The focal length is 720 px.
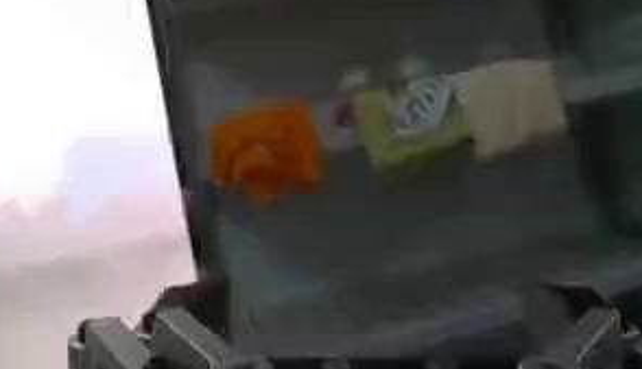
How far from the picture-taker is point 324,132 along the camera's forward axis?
49.77 inches

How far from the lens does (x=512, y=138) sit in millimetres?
1280

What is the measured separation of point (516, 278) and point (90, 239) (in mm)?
1002

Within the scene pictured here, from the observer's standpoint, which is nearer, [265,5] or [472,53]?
[265,5]

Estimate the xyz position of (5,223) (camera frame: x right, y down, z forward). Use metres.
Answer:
(-0.757, 0.091, 1.751)

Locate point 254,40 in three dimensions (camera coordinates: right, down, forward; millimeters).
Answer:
(-150, -326, 1602)

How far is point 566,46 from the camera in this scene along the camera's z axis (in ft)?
5.450

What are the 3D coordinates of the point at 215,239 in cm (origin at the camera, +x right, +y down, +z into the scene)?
(-22.9, 11.5, 158.5)

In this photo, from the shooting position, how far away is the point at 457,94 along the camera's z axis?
1.275 metres

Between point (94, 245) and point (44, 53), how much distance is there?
19.10 inches

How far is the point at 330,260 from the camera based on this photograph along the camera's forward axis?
1.625 m

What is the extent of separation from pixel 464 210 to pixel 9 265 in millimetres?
1086

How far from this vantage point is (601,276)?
134.4cm

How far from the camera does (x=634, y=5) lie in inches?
54.88

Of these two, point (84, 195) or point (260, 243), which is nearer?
point (260, 243)

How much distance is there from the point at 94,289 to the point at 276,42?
74.2 cm

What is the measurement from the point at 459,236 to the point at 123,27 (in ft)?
3.152

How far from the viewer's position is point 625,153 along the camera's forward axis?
156.5 centimetres

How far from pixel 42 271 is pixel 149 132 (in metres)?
0.418

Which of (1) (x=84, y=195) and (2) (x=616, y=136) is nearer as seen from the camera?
(2) (x=616, y=136)

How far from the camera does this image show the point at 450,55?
167.9cm
